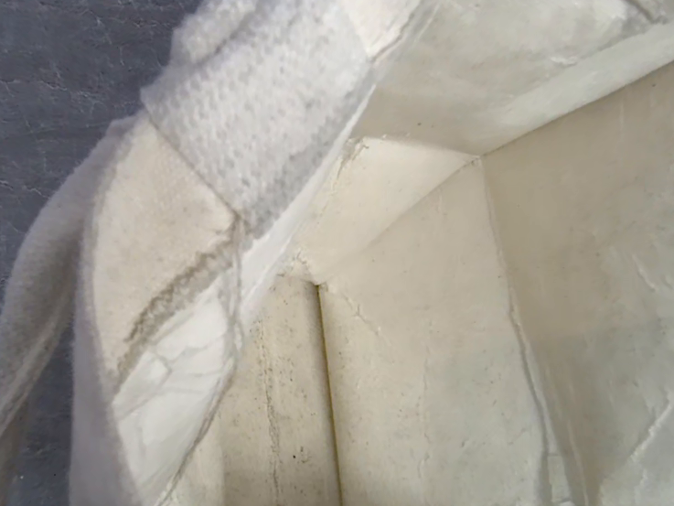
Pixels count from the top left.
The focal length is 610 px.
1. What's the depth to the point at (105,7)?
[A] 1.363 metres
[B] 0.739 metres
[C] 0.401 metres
[C] 0.401 metres
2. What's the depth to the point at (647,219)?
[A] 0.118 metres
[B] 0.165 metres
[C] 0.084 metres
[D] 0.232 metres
[D] 0.232 metres
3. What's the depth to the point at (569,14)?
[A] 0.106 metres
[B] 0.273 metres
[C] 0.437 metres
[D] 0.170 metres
[D] 0.170 metres
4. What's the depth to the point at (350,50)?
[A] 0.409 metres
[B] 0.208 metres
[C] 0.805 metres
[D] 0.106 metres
[D] 0.106 metres
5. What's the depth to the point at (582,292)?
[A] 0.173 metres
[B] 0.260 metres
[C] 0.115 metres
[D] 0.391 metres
[B] 0.260 metres
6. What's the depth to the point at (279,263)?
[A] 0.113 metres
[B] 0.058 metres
[A] 0.113 metres
